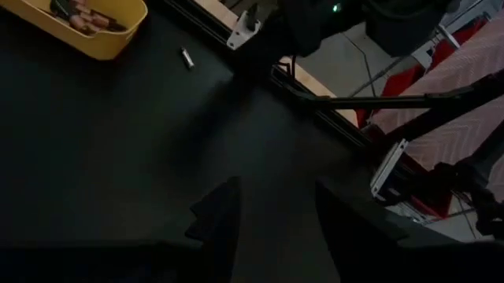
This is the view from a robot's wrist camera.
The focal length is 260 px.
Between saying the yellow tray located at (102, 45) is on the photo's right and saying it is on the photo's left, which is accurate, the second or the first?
the second
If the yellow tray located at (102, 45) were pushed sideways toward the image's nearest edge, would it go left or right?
left
